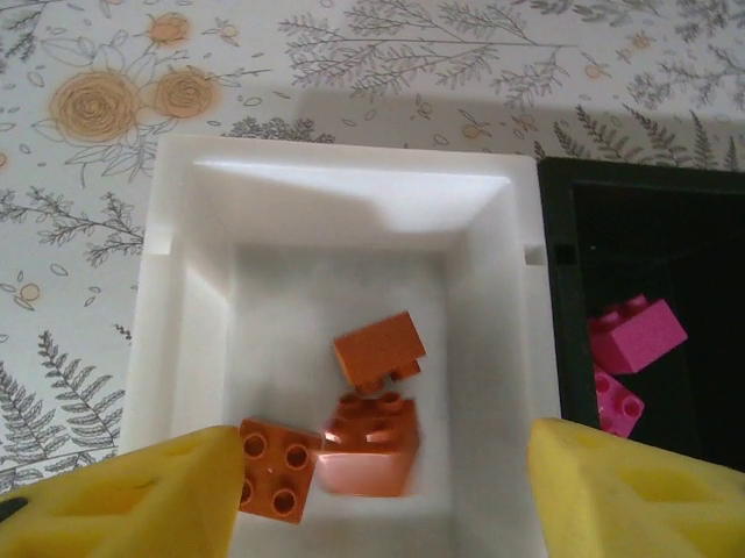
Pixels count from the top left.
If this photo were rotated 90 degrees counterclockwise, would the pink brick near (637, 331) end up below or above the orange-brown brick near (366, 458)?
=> above
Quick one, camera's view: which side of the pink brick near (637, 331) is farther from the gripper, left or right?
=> right
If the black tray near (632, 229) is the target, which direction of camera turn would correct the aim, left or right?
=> right
